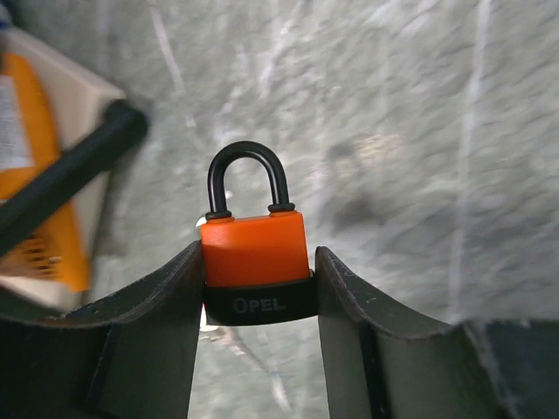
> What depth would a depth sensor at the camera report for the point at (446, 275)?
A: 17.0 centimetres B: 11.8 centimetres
A: 17.0 centimetres
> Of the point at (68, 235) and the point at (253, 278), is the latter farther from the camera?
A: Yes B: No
B: No
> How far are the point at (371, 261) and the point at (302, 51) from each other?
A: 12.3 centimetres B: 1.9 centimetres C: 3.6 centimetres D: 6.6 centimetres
A: 12.3 centimetres
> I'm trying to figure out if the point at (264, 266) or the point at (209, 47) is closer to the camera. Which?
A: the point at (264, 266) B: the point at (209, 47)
A: the point at (264, 266)
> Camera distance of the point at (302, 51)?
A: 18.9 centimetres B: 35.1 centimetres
A: 18.9 centimetres
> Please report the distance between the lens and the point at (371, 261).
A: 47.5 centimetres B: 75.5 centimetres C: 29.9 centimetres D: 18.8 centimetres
D: 18.8 centimetres
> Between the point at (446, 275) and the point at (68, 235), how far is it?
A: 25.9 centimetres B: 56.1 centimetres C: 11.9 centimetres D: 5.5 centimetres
A: 25.9 centimetres
